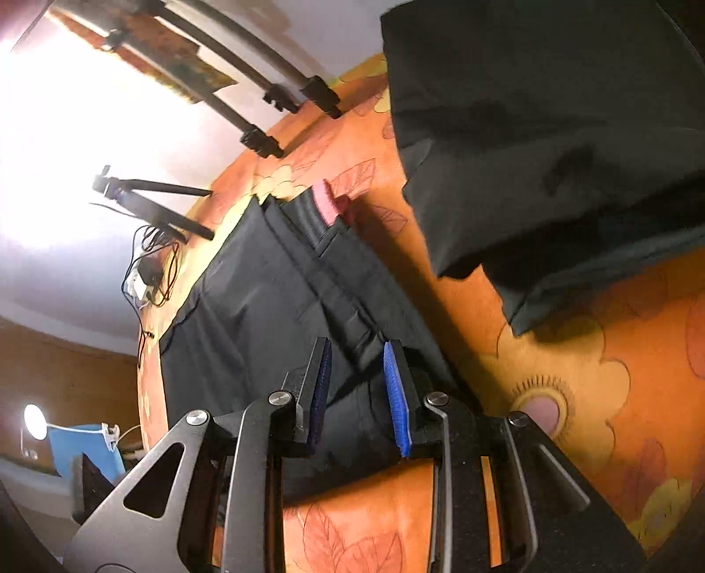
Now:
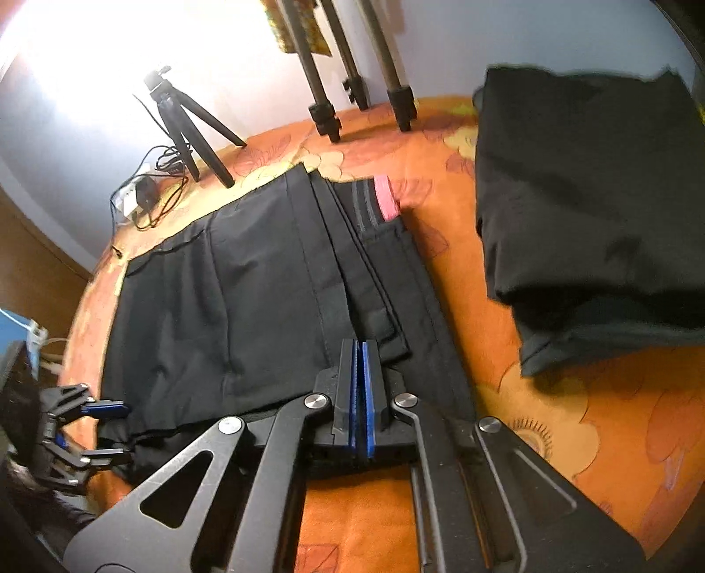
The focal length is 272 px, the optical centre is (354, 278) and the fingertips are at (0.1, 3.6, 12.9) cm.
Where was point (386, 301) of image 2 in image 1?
[357, 304]
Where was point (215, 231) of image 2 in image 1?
[209, 291]
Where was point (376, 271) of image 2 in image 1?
[341, 277]
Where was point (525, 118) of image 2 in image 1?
[436, 52]
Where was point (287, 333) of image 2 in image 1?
[289, 360]
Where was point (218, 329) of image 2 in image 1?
[241, 374]
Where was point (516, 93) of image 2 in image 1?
[419, 28]
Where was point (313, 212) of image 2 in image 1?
[273, 242]
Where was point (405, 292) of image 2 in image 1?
[371, 288]
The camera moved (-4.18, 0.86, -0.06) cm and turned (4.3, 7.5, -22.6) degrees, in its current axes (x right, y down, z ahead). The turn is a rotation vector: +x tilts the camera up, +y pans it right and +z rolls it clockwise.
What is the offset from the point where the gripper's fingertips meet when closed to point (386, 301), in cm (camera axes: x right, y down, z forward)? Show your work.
In image 1: (357, 304)
Lens distortion: small
With the camera's turn undone = (357, 304) rotated by (-4.3, -7.5, 22.6) degrees = (307, 317)
Parallax in x = 307 - 386 = -79 px
Pixels from centre = 307 - 354 = -47 px
Depth = (focal length * move right - pixels from centre * move ahead) / parallax = (272 * (-4.18) - (-47) * (-0.06)) / (-79) = (-1136.96 - 2.82) / (-79) = -1139.78 / (-79) = 14.4 cm
Right of the camera = (x - centre x) * depth / focal length = (386 - 354) * 14.4 / 272 = 1.7 cm
Down from the camera = (y - centre y) * depth / focal length = (301 - 278) * 14.4 / 272 = 1.2 cm
From the fingertips = (right, down, depth) - fingertips = (1.7, 1.2, 14.4) - (0.1, 3.6, 12.9) = (1.6, -2.4, 1.5) cm
Between the fingers? no
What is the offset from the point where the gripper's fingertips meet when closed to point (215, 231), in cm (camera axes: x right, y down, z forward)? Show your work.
In image 1: (209, 291)
Lens distortion: significant, but it mostly cancels in the depth
With the camera's turn undone = (209, 291) rotated by (-4.3, -7.5, 22.6) degrees = (163, 244)
Parallax in x = 163 - 215 = -52 px
Pixels from centre = 163 - 354 = -191 px
Depth = (focal length * move right - pixels from centre * move ahead) / parallax = (272 * (-4.18) - (-191) * (-0.06)) / (-52) = (-1136.96 - 11.46) / (-52) = -1148.42 / (-52) = 22.1 cm
Right of the camera: about -12.7 cm
Down from the camera: about -4.3 cm
From the fingertips = (right, down, depth) - fingertips = (-12.7, -4.3, 22.1) - (0.1, 3.6, 12.9) = (-12.8, -7.9, 9.2) cm
Between the fingers? no
